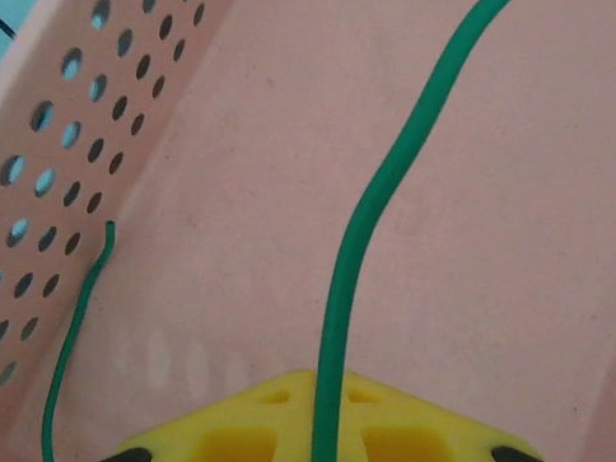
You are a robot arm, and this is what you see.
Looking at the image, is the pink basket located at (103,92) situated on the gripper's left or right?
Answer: left
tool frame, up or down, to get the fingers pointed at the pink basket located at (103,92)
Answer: up
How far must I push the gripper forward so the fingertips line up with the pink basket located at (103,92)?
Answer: ~7.3 centimetres
